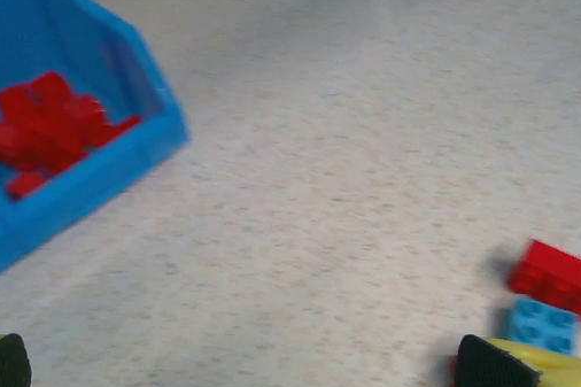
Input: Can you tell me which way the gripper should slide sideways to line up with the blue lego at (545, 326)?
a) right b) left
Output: a
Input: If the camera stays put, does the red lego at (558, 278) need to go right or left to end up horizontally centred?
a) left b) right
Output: a
